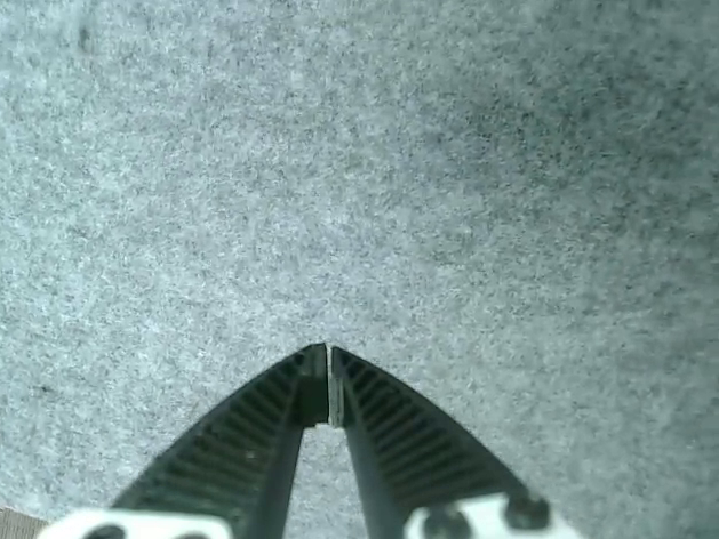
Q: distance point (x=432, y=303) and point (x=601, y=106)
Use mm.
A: Approx. 98 mm.
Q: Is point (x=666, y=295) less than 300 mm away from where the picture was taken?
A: Yes.
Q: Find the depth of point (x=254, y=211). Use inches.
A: Approx. 8.4 in.
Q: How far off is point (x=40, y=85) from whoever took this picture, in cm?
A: Approx. 20.6 cm.
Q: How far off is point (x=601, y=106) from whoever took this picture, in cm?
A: Approx. 19.3 cm.
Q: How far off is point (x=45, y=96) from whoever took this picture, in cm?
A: Approx. 20.7 cm.
